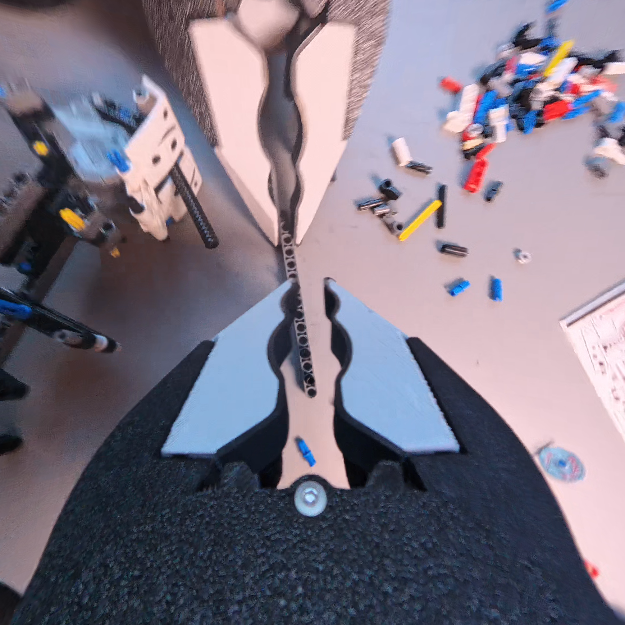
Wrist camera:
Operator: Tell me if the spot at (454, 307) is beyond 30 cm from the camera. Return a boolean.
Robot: false
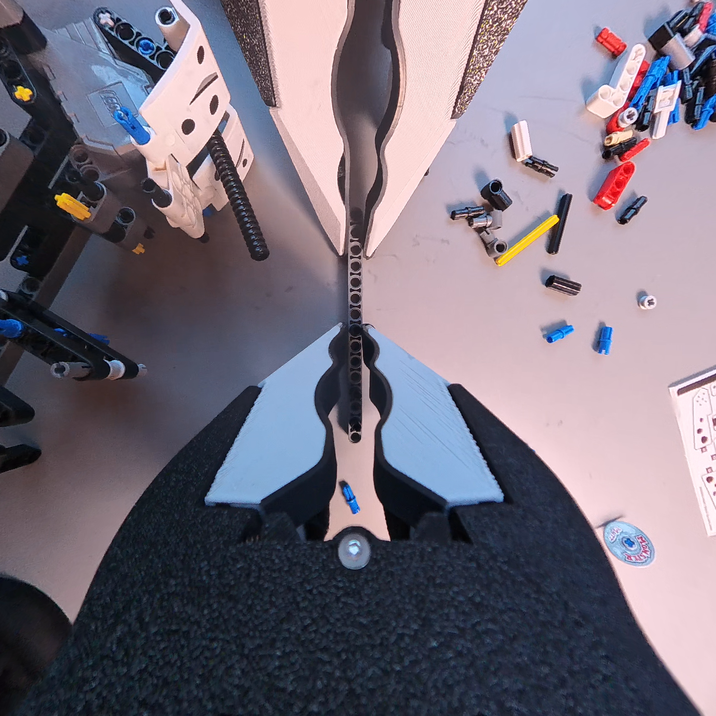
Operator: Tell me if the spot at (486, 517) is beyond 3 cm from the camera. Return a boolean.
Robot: true
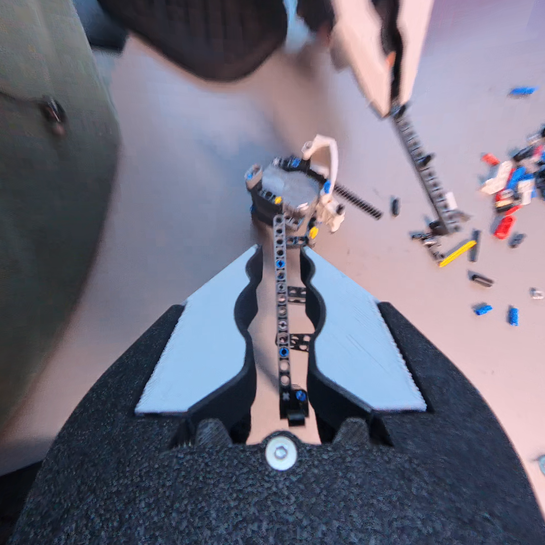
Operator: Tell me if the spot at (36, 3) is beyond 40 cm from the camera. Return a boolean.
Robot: false
